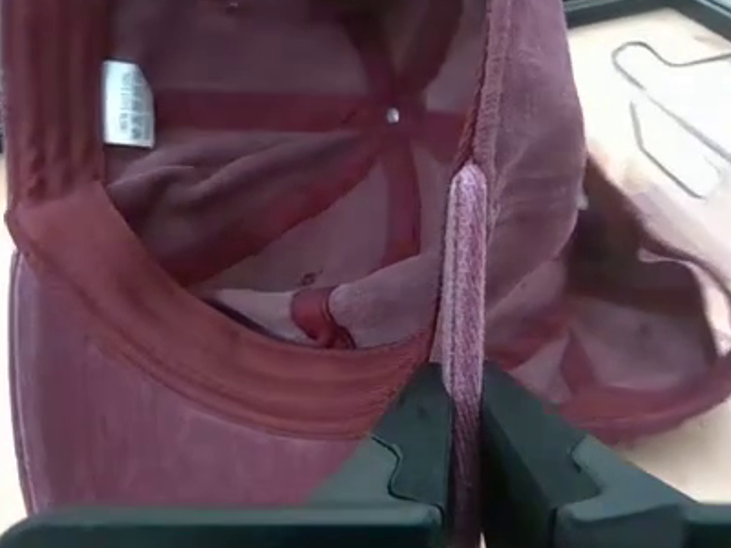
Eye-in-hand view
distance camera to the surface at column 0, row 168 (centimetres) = 55
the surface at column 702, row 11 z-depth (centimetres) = 57
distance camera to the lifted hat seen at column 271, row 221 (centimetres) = 19
